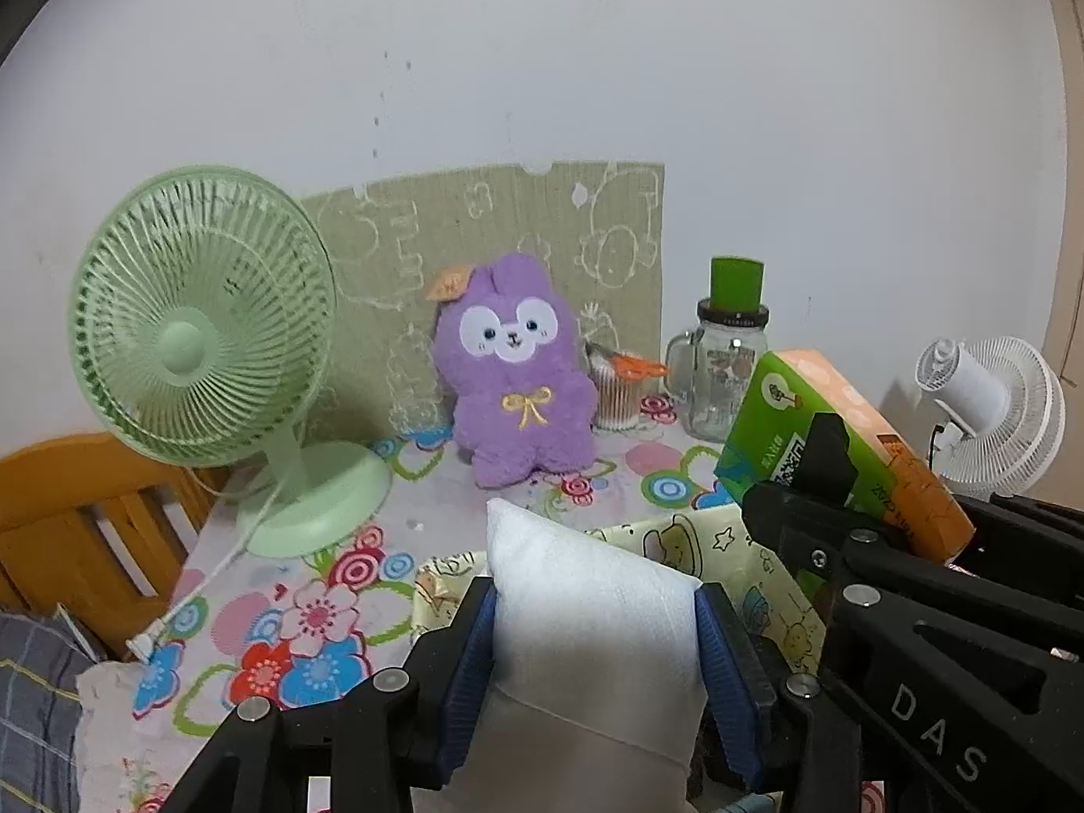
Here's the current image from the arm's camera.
### Find the true width of the purple plush bunny. Give it in cm.
12.4 centimetres

### Out of the purple plush bunny and the green desk fan, which one is the farther away?
the purple plush bunny

### Figure out whether the white soft tissue pack or the pale yellow cartoon-print fabric basket is nearer the camera.
the white soft tissue pack

